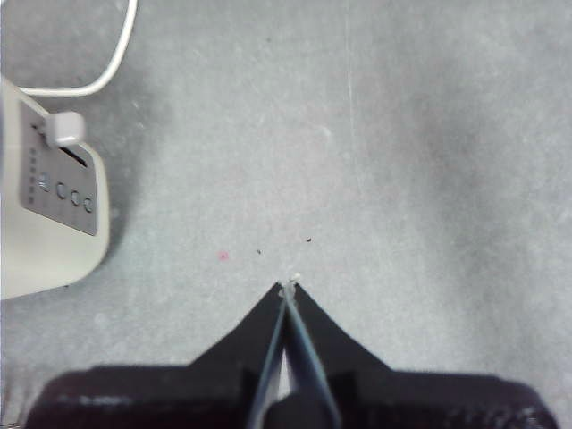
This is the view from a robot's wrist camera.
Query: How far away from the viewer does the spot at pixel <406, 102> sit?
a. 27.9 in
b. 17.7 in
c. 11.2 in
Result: b. 17.7 in
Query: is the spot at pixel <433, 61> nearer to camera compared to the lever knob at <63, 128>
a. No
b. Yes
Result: a. No
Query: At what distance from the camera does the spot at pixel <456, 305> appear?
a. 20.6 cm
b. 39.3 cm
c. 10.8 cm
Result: b. 39.3 cm
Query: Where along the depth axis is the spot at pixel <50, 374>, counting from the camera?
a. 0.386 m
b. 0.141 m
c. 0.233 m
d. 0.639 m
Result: a. 0.386 m
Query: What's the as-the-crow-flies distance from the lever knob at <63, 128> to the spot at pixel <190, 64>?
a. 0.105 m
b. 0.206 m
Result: b. 0.206 m
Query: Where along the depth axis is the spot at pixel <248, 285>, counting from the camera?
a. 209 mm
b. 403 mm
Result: b. 403 mm
